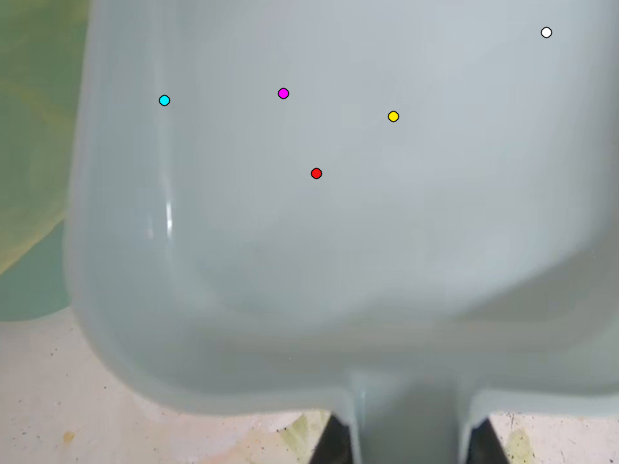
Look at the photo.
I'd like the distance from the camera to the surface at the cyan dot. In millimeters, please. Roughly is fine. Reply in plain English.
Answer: From the viewpoint of this photo, the surface at the cyan dot is 103 mm away.
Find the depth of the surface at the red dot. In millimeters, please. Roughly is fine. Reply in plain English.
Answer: The camera sees the surface at the red dot at a depth of 97 mm.
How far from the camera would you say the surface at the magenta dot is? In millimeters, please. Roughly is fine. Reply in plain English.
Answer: From the viewpoint of this photo, the surface at the magenta dot is 98 mm away.
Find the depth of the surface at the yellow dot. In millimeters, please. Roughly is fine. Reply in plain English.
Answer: Along the camera's viewing axis, the surface at the yellow dot is 92 mm out.
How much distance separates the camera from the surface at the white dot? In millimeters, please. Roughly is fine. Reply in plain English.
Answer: Relative to the camera, the surface at the white dot sits at a depth of 83 mm.
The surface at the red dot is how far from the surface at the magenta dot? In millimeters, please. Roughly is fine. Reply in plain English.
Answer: Between the surface at the magenta dot and the surface at the red dot, the distance is 18 mm.
